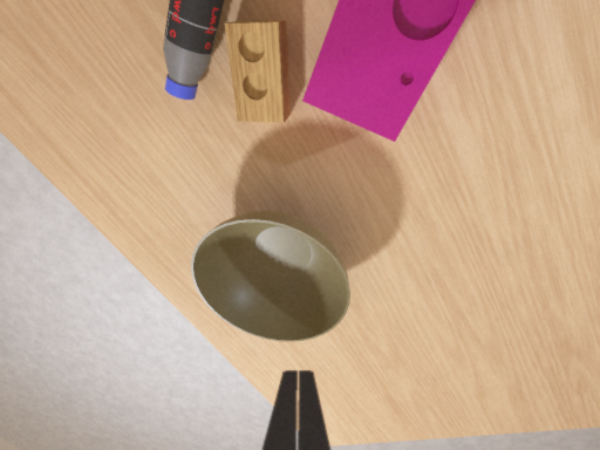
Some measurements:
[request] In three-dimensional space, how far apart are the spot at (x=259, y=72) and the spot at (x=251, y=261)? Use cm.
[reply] 26
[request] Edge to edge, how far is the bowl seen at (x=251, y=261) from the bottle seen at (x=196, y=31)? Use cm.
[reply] 13
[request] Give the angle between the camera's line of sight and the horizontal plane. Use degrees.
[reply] 54
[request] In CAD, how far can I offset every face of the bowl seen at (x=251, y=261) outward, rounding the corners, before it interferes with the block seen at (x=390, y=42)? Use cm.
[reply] 12
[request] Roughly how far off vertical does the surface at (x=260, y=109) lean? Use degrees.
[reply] 90
